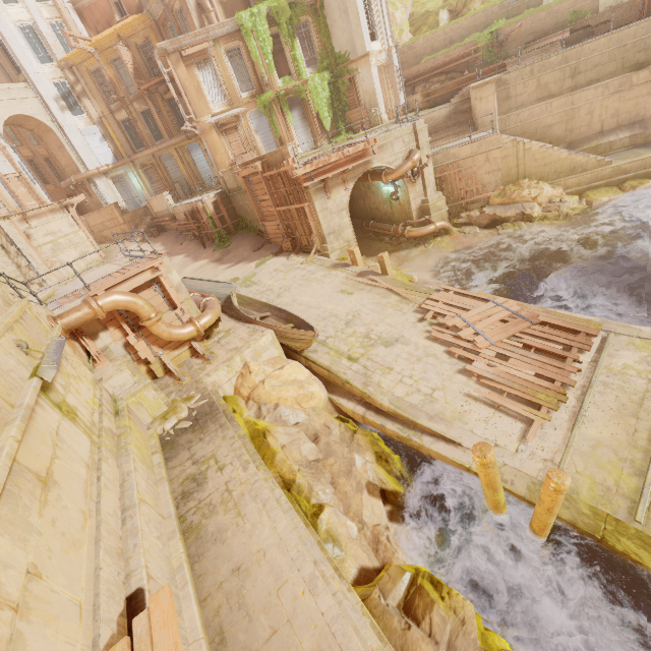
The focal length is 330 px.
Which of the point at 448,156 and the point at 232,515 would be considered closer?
the point at 232,515

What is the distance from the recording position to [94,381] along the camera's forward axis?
7.76m

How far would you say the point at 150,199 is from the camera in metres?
27.9

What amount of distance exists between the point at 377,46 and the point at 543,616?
31552 millimetres

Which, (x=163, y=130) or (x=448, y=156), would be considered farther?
(x=163, y=130)

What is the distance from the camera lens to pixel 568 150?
18.3 m

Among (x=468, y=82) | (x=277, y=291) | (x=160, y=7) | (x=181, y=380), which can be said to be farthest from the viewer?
(x=160, y=7)

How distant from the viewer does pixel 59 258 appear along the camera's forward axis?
80.0 feet

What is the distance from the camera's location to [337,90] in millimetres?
24891

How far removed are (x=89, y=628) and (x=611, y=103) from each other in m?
28.4

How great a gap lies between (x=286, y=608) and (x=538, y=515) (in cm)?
483

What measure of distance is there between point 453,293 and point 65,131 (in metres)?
35.4

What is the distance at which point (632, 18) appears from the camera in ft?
61.0

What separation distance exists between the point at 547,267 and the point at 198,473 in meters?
16.6

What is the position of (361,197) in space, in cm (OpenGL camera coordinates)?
(268, 946, -2412)

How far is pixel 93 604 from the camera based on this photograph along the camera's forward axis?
11.4 feet

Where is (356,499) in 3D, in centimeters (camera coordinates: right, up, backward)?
(72, -403, -753)

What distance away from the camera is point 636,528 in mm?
6016

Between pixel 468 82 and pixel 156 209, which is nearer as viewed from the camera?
pixel 468 82

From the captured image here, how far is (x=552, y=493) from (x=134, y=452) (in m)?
7.84

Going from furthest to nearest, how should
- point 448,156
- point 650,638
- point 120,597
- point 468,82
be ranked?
point 468,82 > point 448,156 > point 650,638 > point 120,597

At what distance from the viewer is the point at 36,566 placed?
3107mm

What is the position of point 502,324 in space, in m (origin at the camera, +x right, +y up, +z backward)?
(5.90, 0.02, -10.81)
